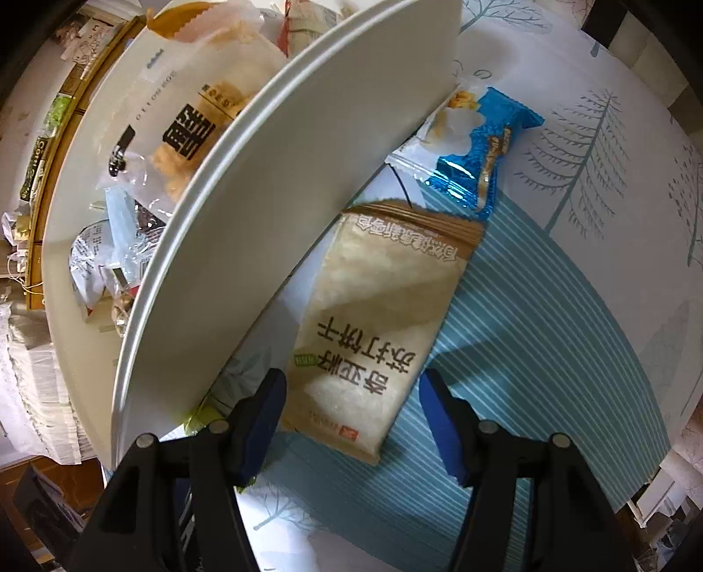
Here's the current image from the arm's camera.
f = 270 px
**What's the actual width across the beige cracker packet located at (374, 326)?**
6.0 centimeters

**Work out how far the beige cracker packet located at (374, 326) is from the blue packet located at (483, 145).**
9.4 centimeters

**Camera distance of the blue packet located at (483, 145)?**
9.1 centimeters

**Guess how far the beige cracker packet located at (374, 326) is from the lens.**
11.8 centimeters

